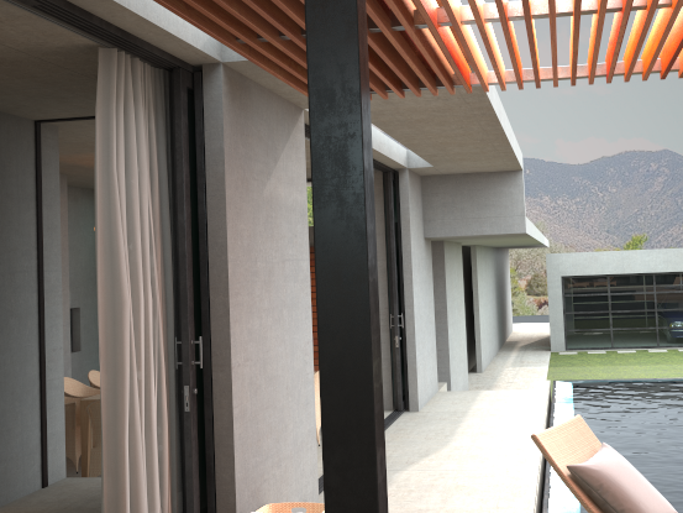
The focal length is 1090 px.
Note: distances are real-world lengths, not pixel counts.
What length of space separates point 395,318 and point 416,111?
5.76 meters

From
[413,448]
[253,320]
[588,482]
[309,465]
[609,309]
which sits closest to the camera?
[588,482]

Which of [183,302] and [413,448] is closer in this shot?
[183,302]

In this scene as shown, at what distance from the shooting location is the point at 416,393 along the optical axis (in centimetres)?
1477

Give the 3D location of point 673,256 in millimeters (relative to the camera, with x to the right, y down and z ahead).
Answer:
(9307, -12, 30617)

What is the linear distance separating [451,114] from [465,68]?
2896 millimetres

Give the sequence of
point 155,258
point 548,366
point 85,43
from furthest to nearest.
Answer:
point 548,366 > point 155,258 > point 85,43

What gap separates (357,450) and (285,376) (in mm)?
5546

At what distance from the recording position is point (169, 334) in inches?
263

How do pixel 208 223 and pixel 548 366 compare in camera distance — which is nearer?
pixel 208 223

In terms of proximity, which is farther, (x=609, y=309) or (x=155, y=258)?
(x=609, y=309)

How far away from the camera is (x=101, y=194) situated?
604 centimetres

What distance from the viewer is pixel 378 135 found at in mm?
12485

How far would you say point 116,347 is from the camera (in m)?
6.04

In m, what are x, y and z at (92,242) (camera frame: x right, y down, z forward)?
(-3.69, -0.21, 16.19)

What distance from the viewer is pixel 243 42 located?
5405mm

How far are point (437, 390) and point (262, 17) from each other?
12498mm

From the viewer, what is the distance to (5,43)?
5.93 metres

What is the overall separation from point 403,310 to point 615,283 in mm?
17586

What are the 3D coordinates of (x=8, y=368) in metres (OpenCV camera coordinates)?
(-2.53, 0.85, 8.35)

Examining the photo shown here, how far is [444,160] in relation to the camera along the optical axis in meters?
13.8

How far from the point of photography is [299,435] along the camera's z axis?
8285mm

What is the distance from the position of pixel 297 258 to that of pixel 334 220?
598 cm
